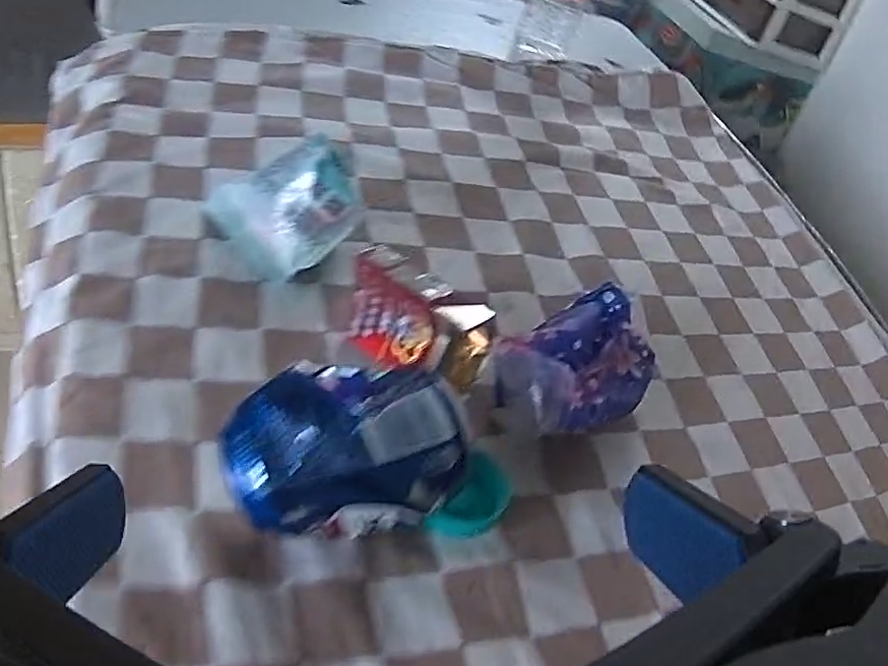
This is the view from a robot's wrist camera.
**Question:** Which direction should the purple wrapper be nudged, right or left, to bring it sideways toward the crumpled blue packet @ (341, 449) in the picture?
**Answer:** left

**Question:** If the photo were read like a map with north at the top, which of the purple wrapper or the pale teal packet @ (291, 205) would be further south?
**Answer:** the purple wrapper

**Question:** If a background remover erased everything farther away than the nearer of the crumpled blue packet @ (341, 449) and the pale teal packet @ (291, 205), would the crumpled blue packet @ (341, 449) survive?
**Answer:** yes

**Question:** If something is placed just left of the crumpled blue packet @ (341, 449) in the picture, is it on the side of the crumpled blue packet @ (341, 449) that faces the purple wrapper?
**Answer:** no

**Question:** With two side-by-side cameras at this spot, which would have the smaller pixel offset between views: the pale teal packet @ (291, 205) or the crumpled blue packet @ (341, 449)?
**Answer:** the pale teal packet

**Question:** Were the photo printed and hung upside down on a wall, which of the purple wrapper or the pale teal packet @ (291, 205) would be seen nearer the ceiling?
**Answer:** the purple wrapper

